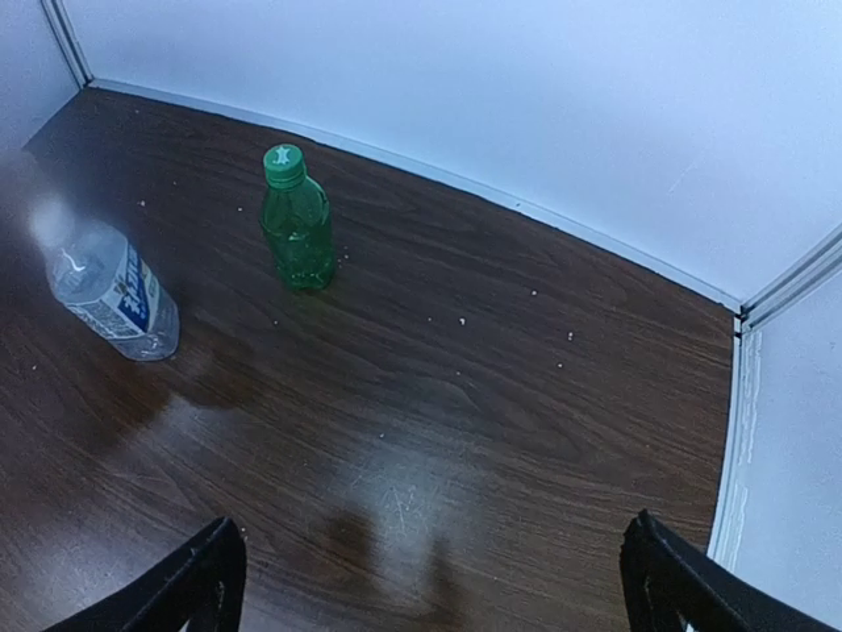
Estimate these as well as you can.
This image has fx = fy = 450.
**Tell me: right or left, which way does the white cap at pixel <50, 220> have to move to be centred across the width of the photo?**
Right.

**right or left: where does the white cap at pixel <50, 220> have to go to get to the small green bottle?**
Right.

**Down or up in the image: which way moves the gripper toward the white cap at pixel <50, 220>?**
Up.

